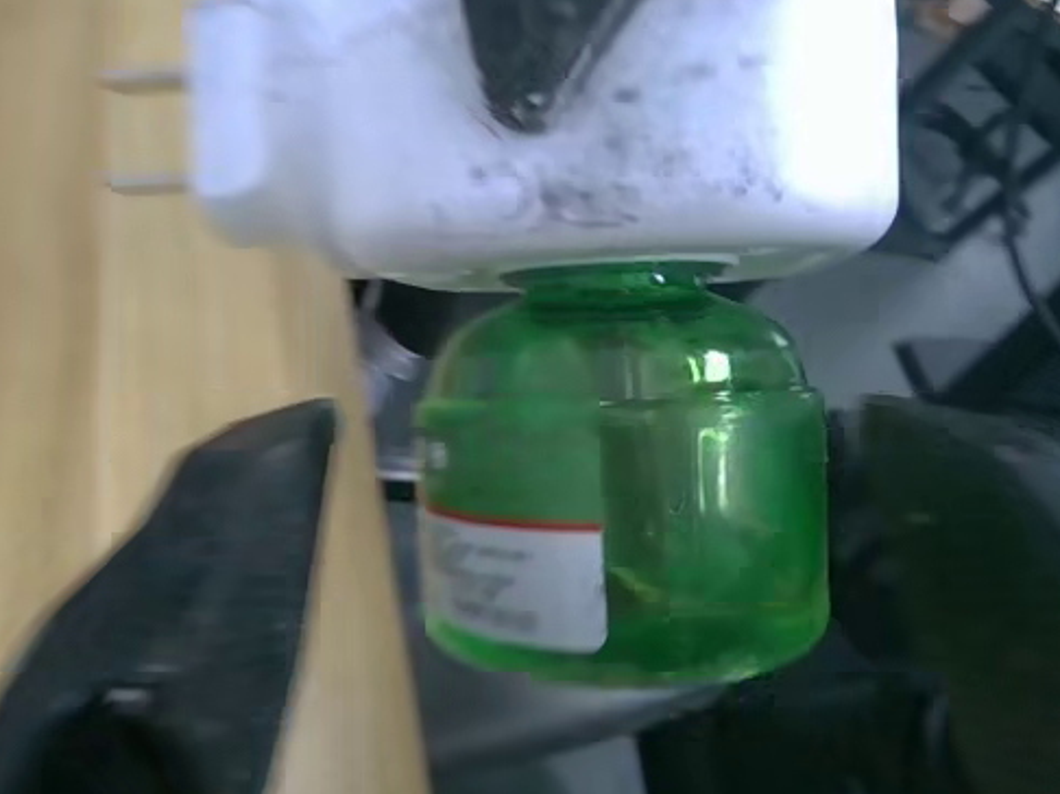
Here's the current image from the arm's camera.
The breadth of the green bottle is about 39 mm.
